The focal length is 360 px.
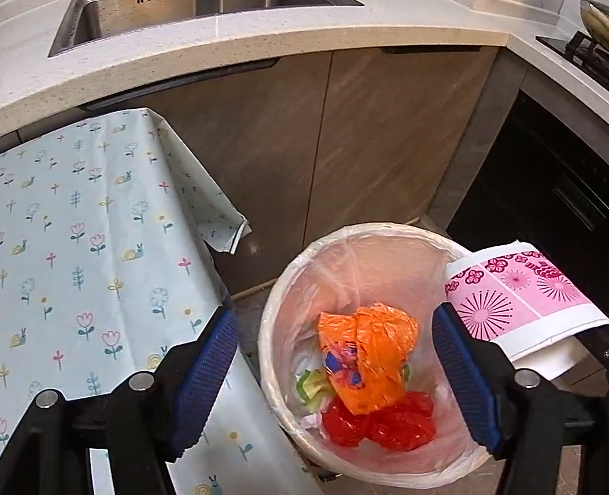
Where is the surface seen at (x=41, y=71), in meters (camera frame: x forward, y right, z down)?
(0.351, -0.376, -0.230)

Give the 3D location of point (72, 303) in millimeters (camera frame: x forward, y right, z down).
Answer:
(249, -194, 50)

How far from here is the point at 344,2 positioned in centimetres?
57.9

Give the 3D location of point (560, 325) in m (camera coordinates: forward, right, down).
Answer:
(0.134, 0.119, 0.040)

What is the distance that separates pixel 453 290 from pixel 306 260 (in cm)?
15.1

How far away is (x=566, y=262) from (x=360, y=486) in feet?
2.676

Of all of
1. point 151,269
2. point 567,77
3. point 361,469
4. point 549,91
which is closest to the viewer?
point 361,469

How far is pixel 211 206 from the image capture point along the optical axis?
0.598 metres

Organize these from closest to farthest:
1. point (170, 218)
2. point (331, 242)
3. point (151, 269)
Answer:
point (151, 269) → point (170, 218) → point (331, 242)

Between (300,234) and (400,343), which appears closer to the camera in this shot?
(400,343)

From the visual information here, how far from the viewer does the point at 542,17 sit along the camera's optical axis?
827 millimetres

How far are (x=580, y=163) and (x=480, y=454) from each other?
75.0 centimetres

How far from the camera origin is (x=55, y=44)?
0.400 meters

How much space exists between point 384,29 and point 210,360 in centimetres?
59.4

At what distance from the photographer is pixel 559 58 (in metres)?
0.604

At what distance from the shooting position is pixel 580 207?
0.684 m

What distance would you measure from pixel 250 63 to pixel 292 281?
13.20 inches

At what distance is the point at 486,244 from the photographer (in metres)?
1.036

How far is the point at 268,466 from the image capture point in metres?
0.200

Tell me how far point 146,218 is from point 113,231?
35mm

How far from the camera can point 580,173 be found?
2.124 feet

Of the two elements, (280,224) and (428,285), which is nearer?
(428,285)

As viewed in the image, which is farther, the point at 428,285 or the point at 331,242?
the point at 428,285
